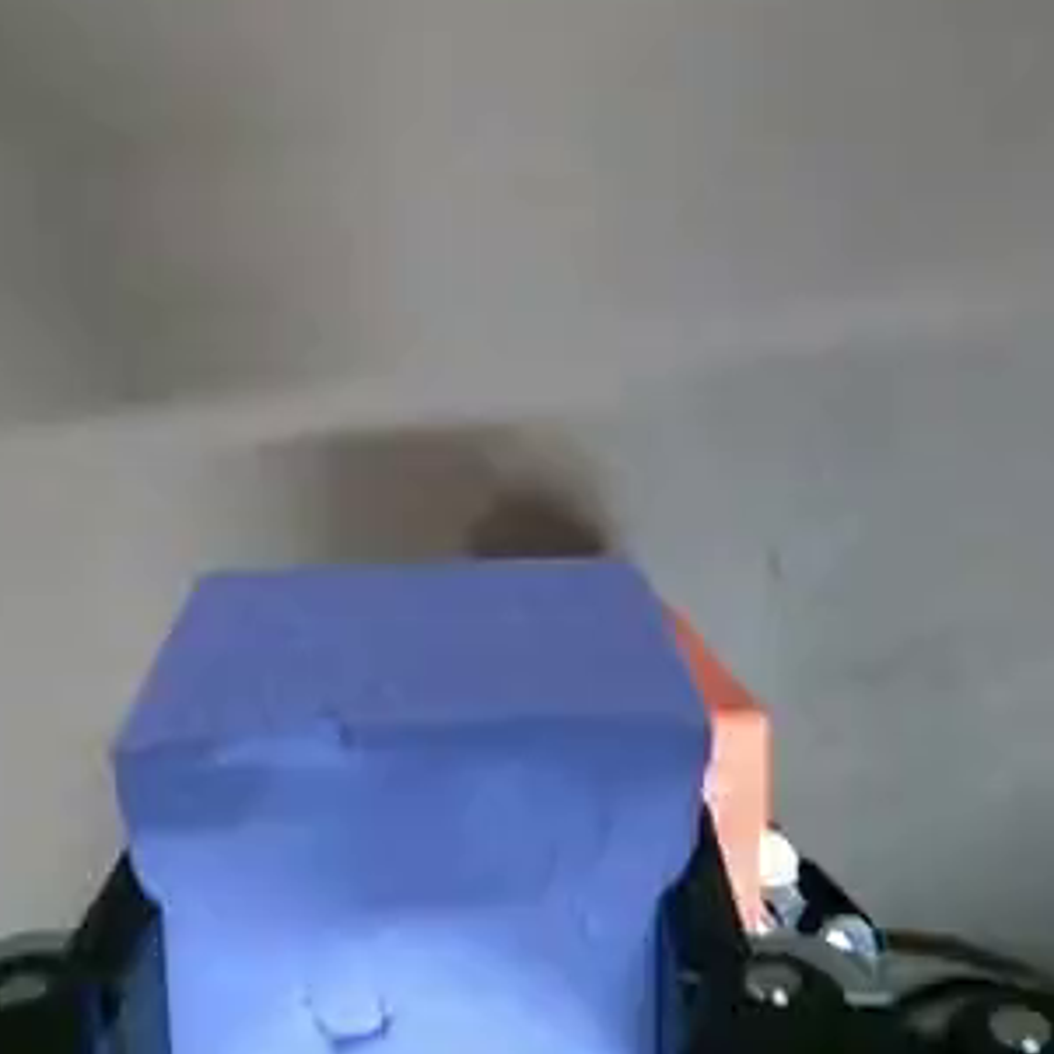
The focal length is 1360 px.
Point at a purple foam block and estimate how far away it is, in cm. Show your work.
Pixel: (411, 786)
Edge pixels: (145, 884), (667, 884)
Apparent size = 667 − 145 = 522 px
True size ≈ 5.0 cm
Distance from the camera = focal length × true size / apparent size = 1360 × 5.0 / 522 = 13.0 cm
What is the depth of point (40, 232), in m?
0.286
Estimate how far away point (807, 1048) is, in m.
0.099
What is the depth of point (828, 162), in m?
0.313
